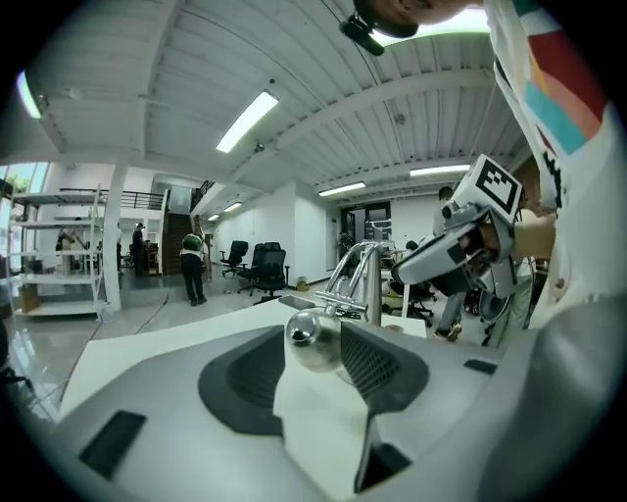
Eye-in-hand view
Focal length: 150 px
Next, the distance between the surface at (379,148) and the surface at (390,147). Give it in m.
approx. 0.21 m
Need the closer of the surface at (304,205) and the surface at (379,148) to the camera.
the surface at (379,148)
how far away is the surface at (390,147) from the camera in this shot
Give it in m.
approx. 2.33 m
